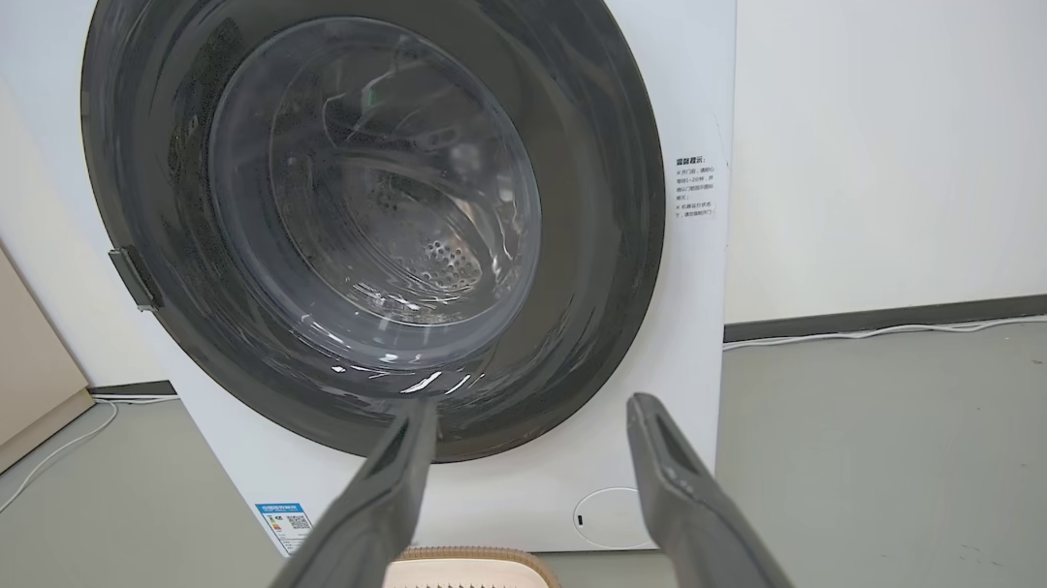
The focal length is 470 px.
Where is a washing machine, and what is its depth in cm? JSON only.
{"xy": [396, 200], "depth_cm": 44.5}
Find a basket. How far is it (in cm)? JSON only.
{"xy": [440, 577], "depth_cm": 51.0}
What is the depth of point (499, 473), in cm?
54.7
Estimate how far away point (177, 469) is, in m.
0.953
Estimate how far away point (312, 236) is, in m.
0.464
